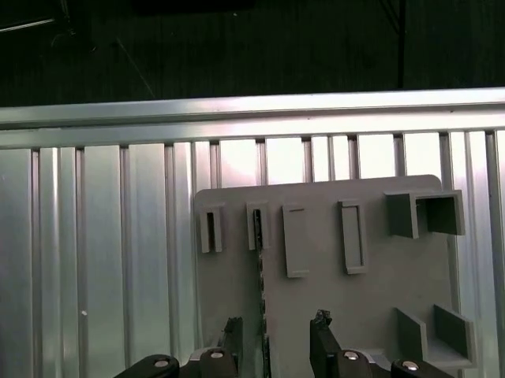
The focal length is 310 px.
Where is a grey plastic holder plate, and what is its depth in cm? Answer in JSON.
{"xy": [337, 257], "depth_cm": 25.9}
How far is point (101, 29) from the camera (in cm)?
106.3
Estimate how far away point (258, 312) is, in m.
0.259
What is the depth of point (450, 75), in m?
1.060
